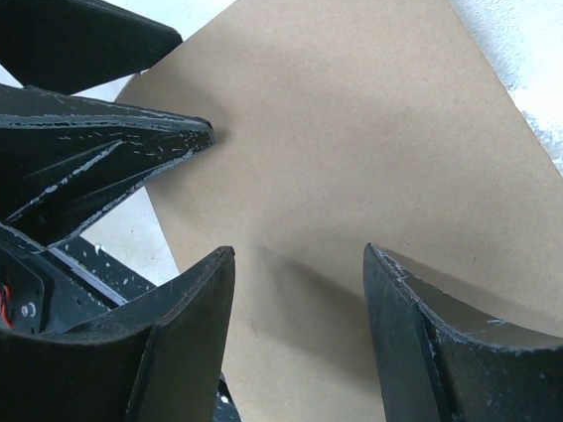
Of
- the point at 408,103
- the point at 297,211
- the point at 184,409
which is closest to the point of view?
the point at 184,409

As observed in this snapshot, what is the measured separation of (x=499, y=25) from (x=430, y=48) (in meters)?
0.04

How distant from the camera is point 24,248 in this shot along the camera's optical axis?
15.3cm

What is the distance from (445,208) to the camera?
0.458 feet

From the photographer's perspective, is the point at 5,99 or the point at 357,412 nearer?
the point at 5,99

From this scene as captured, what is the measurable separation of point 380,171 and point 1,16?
0.16m

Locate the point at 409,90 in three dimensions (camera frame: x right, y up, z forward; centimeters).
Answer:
(4.9, 4.6, 14.5)

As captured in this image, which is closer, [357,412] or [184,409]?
[184,409]

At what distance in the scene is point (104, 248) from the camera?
1.066 feet

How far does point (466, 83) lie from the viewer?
0.447ft

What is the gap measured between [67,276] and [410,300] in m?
0.34

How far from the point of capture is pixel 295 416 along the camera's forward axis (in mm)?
170

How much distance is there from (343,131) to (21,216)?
0.12 metres

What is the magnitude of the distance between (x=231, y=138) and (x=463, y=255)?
4.30 inches

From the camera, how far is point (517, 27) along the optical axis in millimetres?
153

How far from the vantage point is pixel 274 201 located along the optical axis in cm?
17.1

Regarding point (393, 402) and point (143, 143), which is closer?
point (393, 402)

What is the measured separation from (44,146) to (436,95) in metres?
0.14

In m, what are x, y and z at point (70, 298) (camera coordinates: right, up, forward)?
(-0.185, -0.077, 0.351)

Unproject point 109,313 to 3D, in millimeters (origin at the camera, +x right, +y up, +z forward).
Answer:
(-37, -22, 87)

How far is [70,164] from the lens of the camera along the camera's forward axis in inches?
5.70

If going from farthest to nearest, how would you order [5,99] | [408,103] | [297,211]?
[297,211] → [408,103] → [5,99]

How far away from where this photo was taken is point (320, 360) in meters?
0.16
